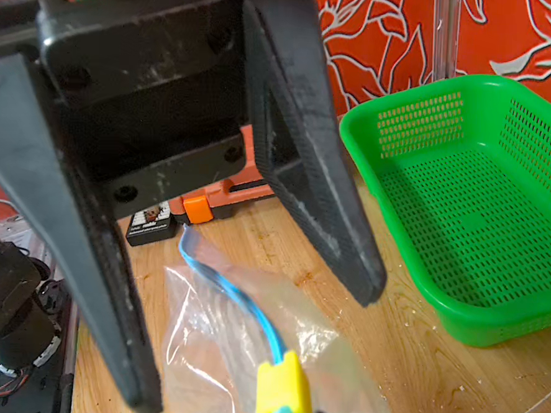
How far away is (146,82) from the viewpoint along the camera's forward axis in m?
0.13

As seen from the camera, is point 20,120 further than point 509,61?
No

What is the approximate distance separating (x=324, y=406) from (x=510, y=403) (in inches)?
9.42

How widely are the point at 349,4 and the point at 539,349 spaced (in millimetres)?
599

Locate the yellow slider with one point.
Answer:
[283, 397]

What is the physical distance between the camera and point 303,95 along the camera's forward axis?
4.77 inches

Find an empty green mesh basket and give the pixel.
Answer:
(529, 210)

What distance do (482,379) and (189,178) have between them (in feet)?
1.20

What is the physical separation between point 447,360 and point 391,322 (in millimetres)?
68

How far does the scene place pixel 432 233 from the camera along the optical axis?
0.53 m

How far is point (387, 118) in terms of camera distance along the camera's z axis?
0.62 metres

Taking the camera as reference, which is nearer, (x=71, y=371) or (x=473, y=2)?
(x=71, y=371)

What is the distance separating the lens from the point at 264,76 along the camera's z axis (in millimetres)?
131

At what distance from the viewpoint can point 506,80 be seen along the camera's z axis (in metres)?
0.58

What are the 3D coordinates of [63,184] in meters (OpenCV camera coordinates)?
(-0.049, -0.005, 0.101)

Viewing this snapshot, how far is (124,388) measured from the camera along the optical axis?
0.09 metres

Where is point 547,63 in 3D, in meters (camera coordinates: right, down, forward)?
(0.424, -0.209, 0.614)

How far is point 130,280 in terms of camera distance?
103mm

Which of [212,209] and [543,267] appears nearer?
[543,267]
